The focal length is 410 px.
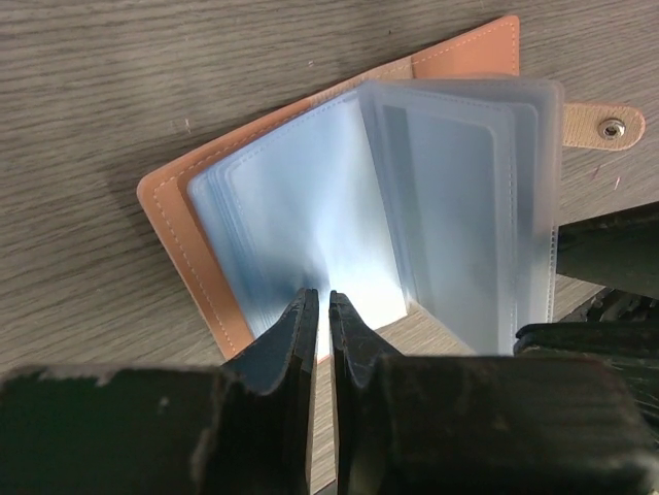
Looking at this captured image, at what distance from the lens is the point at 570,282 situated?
0.946 feet

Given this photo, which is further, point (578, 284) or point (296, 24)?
point (578, 284)

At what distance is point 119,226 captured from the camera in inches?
4.49

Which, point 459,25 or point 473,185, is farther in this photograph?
point 459,25

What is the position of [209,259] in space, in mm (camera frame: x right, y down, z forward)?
(-38, 3, 126)

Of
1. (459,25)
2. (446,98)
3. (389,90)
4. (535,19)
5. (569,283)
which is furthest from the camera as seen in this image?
(569,283)

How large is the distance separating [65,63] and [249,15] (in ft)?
0.16

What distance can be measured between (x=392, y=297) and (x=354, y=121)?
77 millimetres

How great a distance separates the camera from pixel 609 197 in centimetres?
27.3

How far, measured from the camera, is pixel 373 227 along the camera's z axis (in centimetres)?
15.2

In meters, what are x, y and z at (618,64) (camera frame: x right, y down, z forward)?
(0.158, -0.101, 0.219)

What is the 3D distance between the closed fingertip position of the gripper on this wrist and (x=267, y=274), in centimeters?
2.4

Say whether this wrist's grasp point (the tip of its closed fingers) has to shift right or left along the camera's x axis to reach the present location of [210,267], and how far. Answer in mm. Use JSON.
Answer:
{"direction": "left", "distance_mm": 34}

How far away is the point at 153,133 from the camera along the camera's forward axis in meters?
0.11

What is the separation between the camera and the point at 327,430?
19.9 centimetres

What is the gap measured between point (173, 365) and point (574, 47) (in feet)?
0.74

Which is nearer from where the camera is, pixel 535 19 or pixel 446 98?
pixel 446 98

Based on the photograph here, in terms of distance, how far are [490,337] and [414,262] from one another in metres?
0.04

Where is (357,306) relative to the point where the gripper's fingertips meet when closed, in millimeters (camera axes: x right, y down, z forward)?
(14, 5, 14)

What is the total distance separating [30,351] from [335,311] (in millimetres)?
87

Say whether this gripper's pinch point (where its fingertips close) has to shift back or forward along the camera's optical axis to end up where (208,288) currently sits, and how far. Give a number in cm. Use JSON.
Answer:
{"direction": "back", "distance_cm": 2.1}

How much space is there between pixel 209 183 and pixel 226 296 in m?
0.04

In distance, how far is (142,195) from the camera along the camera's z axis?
0.359 ft

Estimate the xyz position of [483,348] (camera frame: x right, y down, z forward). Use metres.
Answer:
(0.053, 0.034, 0.140)

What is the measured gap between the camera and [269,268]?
0.14 m

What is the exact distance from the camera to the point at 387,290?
170mm

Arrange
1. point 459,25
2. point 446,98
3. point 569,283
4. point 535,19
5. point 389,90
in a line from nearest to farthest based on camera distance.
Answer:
point 446,98
point 389,90
point 459,25
point 535,19
point 569,283
